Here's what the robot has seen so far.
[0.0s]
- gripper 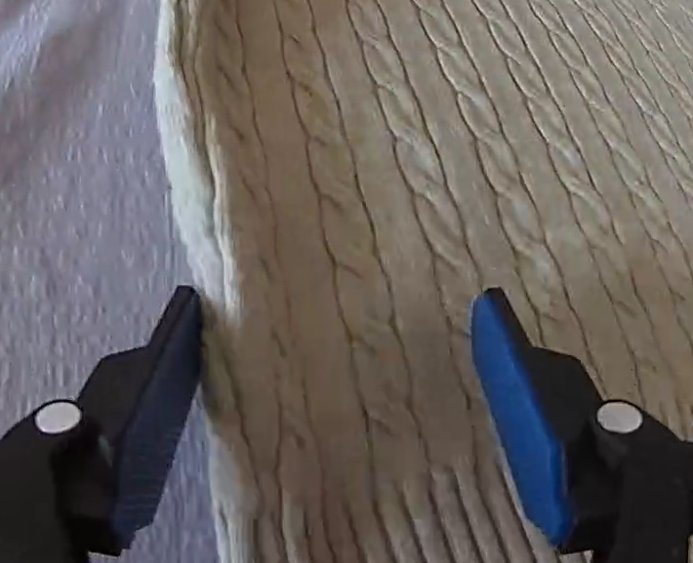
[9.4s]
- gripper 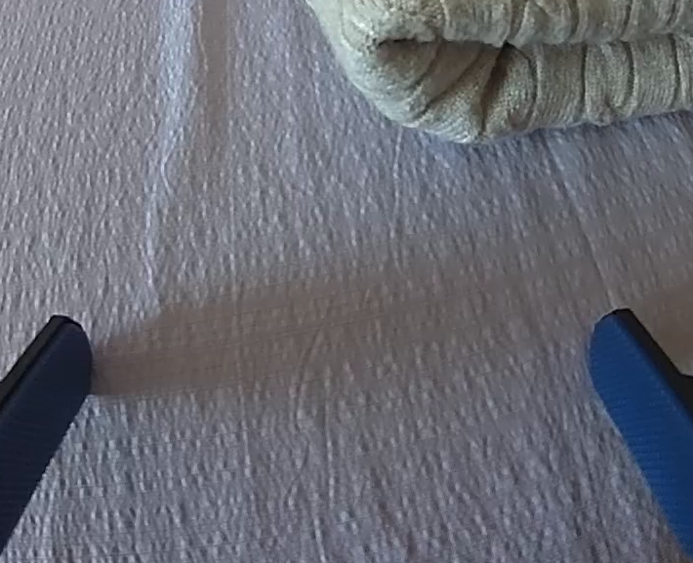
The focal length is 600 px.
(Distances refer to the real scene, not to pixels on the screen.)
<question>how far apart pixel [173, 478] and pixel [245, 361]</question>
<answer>27 millimeters</answer>
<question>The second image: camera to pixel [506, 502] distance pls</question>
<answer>104 millimeters</answer>
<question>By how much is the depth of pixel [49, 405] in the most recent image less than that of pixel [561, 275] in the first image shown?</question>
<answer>61 millimeters</answer>
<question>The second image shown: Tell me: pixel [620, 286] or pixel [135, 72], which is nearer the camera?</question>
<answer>pixel [620, 286]</answer>
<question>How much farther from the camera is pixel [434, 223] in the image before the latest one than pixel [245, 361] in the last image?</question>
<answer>36 millimeters</answer>
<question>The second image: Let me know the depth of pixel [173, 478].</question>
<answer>106 millimeters</answer>
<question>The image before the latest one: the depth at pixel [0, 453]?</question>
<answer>70 millimeters</answer>
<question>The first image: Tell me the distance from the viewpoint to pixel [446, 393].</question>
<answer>130 millimeters</answer>
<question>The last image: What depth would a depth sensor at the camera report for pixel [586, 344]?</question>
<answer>116 millimeters</answer>
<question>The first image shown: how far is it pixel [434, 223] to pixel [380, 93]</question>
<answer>44 millimeters</answer>
